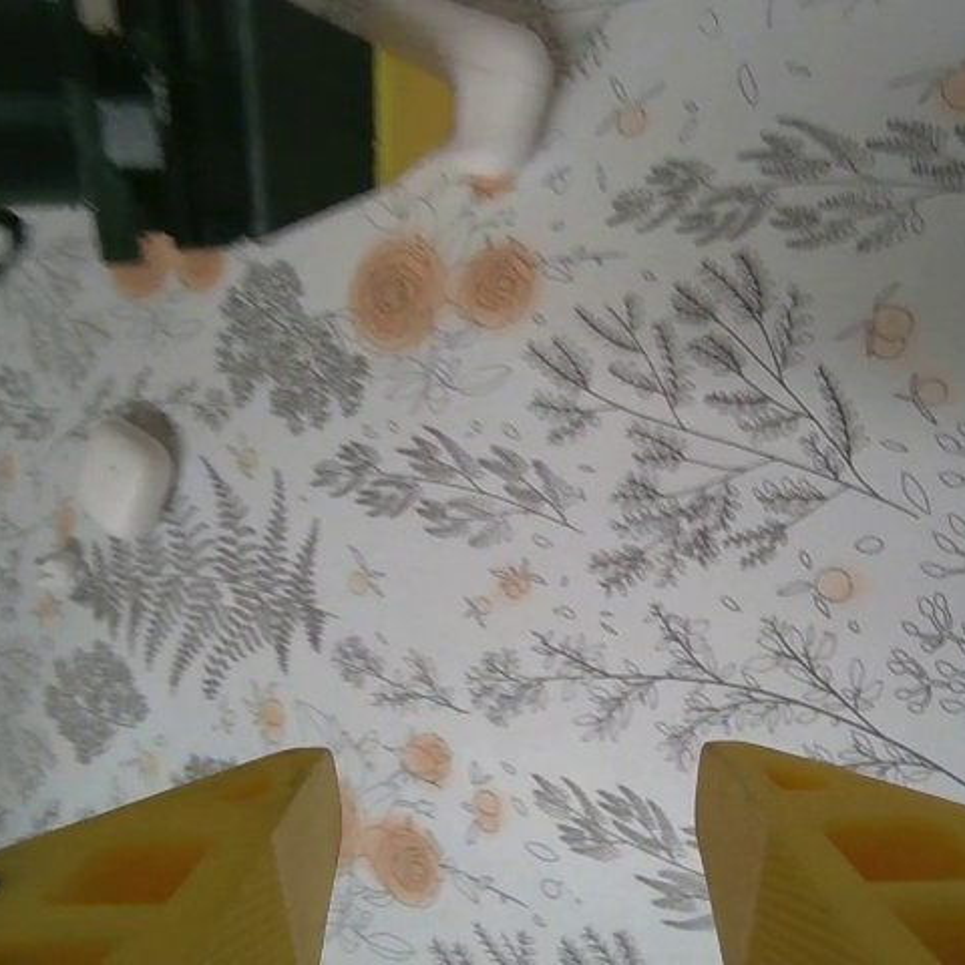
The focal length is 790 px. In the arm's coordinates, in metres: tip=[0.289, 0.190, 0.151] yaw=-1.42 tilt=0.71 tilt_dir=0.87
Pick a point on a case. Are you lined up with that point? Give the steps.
Case: pixel (125, 471)
Where the gripper would land, going straight down: (764, 640)
Error right in the picture ≈ -0.249 m
Error up in the picture ≈ 0.060 m
Picture right, in the arm's axes = (cos(yaw), sin(yaw)) = (cos(-1.42), sin(-1.42)) = (0.150, -0.989)
Picture up, in the arm's axes = (-sin(yaw), cos(yaw)) = (0.989, 0.150)
Move = error right × picture right + error up × picture up = -0.249 × (0.150, -0.989) + 0.060 × (0.989, 0.150) = (0.022, 0.255) m
New position = tip + move = (0.289, 0.190) + (0.022, 0.255) = (0.311, 0.445) m
Distance to move = √(0.022² + 0.255²) = 0.256 m
Lined up (within 0.02 m)? 0.256 ≥ 0.02, so no
